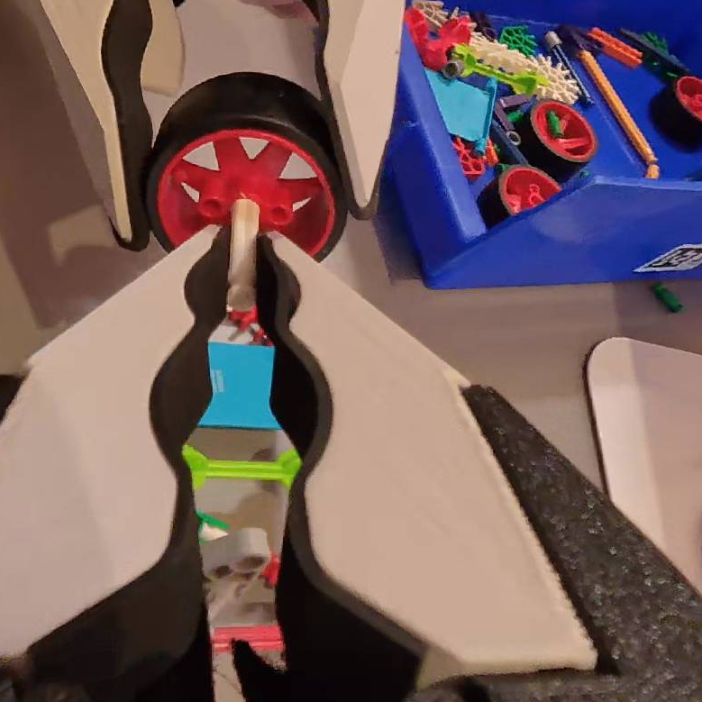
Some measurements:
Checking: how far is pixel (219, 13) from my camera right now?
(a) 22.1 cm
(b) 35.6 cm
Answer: b
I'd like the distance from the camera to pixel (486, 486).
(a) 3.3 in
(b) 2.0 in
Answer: a
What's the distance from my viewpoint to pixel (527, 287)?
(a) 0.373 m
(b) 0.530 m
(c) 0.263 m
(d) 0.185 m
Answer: a
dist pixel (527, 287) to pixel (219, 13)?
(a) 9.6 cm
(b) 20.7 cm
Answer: b
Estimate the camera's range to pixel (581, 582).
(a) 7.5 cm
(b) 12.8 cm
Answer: a
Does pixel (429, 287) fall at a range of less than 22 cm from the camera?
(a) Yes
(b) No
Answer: b
